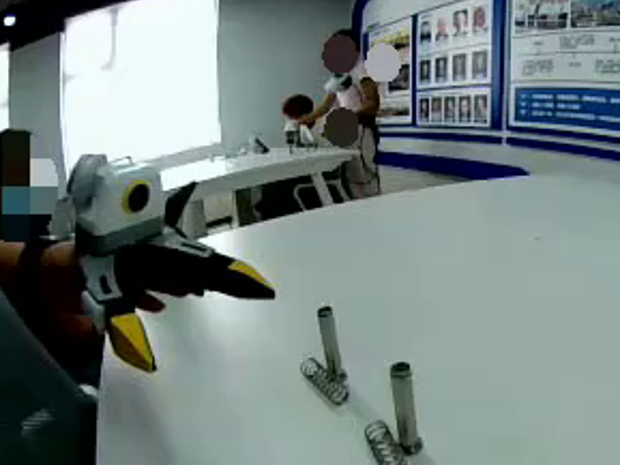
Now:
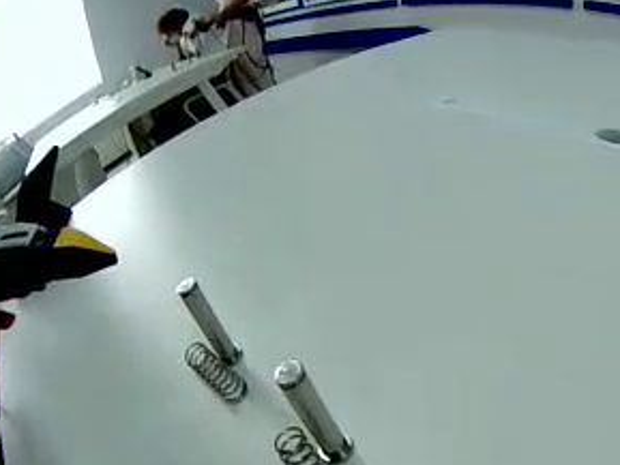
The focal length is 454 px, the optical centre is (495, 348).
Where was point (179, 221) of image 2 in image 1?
[301, 278]
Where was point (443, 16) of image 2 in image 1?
[541, 160]
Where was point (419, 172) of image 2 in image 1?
[505, 286]
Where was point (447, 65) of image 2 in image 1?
[540, 206]
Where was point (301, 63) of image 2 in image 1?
[407, 179]
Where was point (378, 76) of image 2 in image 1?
[480, 205]
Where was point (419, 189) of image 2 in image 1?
[504, 298]
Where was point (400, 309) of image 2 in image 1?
[476, 372]
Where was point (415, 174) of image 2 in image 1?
[502, 287]
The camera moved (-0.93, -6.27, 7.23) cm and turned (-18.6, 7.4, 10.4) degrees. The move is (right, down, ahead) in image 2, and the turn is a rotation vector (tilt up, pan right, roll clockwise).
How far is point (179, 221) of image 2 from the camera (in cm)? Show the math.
Same point in image 1: (301, 278)
Lens distortion: too large to triangulate
Depth ≈ 35.4 cm
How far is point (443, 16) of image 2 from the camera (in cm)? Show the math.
Same point in image 1: (541, 160)
Lens distortion: too large to triangulate
Depth ≈ 211.2 cm
